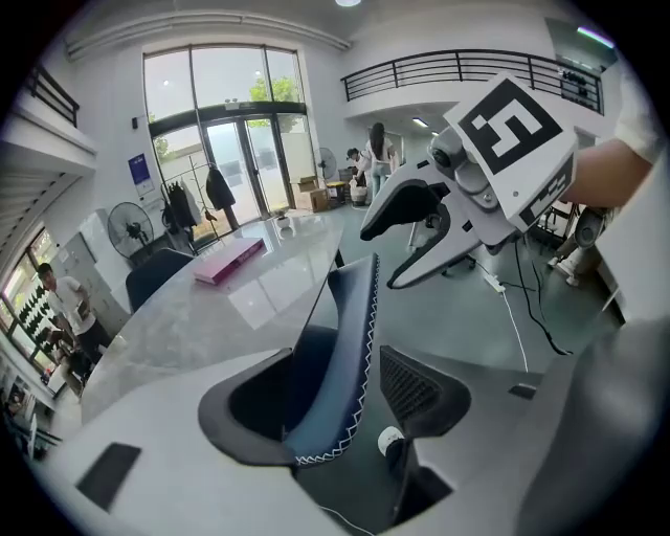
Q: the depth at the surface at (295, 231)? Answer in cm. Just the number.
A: 64.9
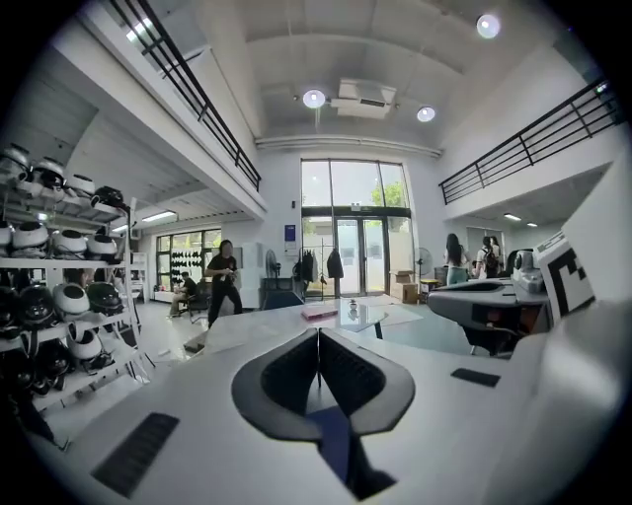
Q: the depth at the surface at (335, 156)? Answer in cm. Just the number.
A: 431.7
